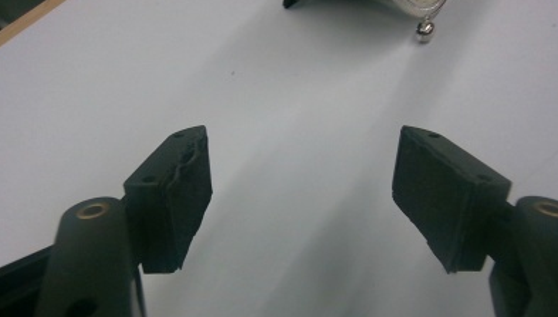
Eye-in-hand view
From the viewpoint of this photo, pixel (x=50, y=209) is 18.3 cm away.
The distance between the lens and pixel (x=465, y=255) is 7.7 cm.
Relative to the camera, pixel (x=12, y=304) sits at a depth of 6.2 cm.
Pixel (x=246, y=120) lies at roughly 19.0 cm from the camera.
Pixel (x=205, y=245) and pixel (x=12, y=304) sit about 9.0 cm from each other.
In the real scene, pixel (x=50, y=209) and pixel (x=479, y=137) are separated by 24.0 cm, point to point.
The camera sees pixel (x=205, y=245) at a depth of 14.9 cm.
